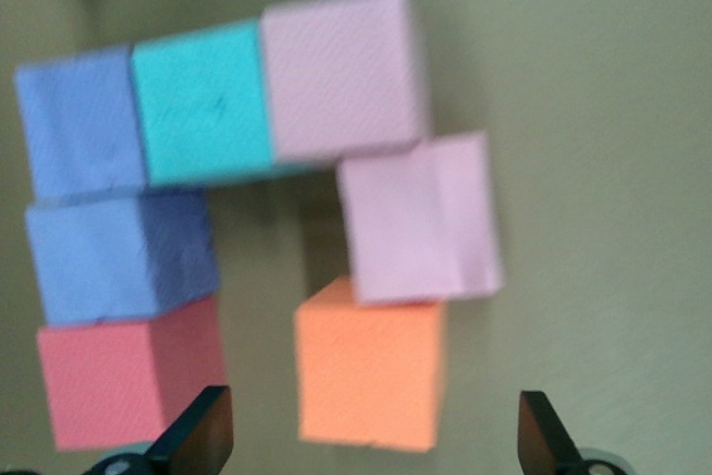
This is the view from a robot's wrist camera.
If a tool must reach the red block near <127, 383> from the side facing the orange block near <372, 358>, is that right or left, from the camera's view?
right
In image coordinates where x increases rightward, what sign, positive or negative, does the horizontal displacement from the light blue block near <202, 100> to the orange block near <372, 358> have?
positive
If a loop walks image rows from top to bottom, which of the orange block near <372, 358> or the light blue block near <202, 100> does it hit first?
the light blue block
